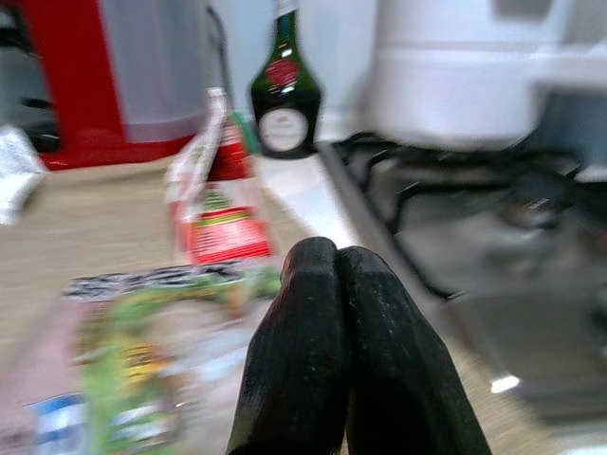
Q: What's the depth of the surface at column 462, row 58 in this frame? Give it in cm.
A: 34.9
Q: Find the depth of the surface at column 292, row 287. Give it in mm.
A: 71
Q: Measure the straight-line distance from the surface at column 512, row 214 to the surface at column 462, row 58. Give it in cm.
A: 15.1
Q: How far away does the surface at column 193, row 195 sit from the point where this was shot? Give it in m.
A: 0.216
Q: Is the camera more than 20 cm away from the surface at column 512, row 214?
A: yep
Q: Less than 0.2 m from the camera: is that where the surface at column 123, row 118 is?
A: nope
